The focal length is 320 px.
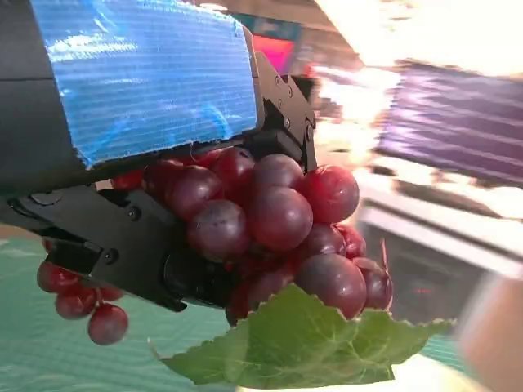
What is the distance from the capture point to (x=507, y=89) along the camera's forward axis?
1.100 m

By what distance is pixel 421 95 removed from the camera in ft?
3.917

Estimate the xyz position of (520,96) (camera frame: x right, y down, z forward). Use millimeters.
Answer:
(895, -352, 1094)

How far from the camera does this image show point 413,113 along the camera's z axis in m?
1.222

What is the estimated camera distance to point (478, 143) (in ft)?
3.886

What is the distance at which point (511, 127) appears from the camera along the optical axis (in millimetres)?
1134

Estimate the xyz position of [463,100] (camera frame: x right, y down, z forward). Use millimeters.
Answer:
(739, -357, 1153)

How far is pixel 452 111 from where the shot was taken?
117.8cm

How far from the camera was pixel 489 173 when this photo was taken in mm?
1205

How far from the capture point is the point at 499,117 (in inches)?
44.73
